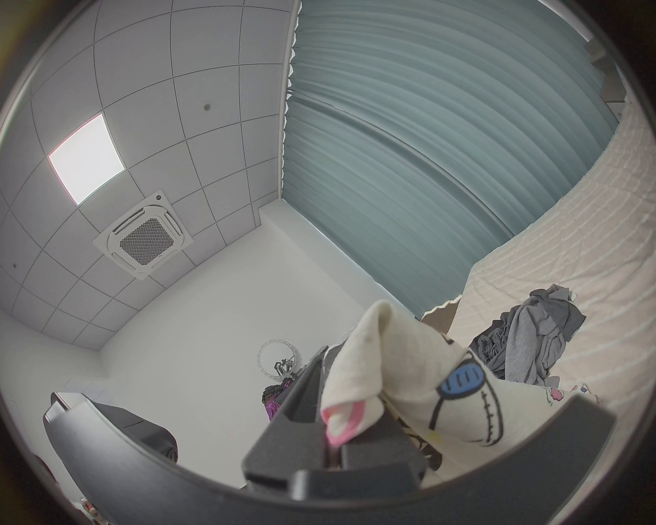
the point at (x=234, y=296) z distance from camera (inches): 91.0
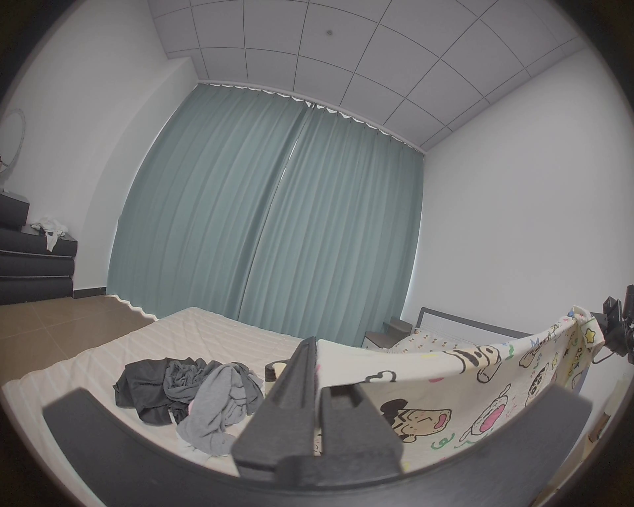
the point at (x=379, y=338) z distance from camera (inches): 63.6
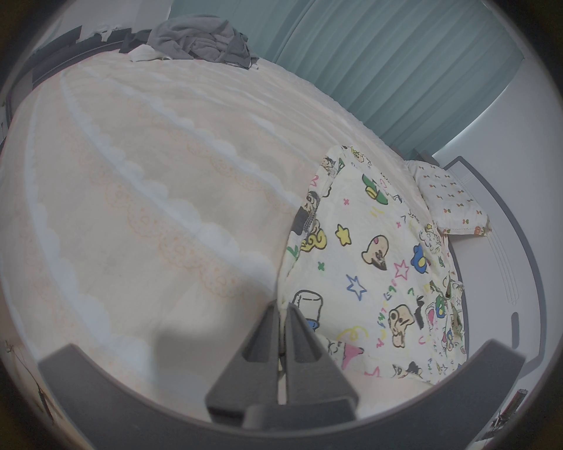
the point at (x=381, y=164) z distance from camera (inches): 16.3
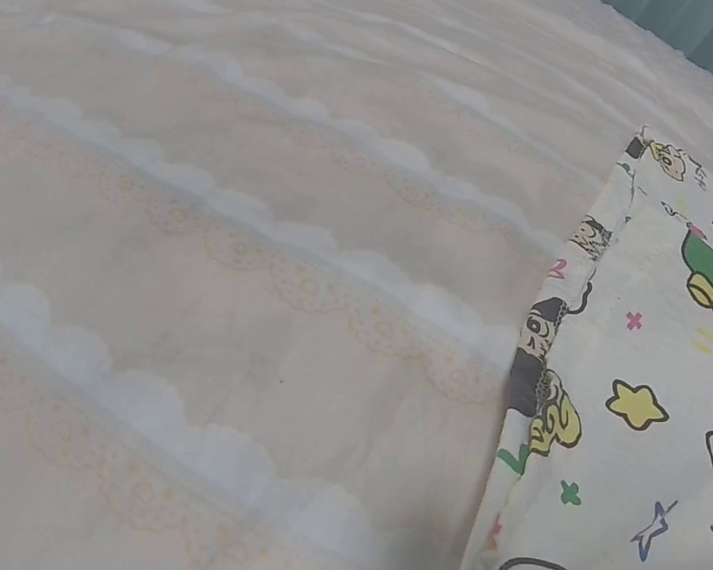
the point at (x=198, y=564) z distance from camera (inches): 3.3
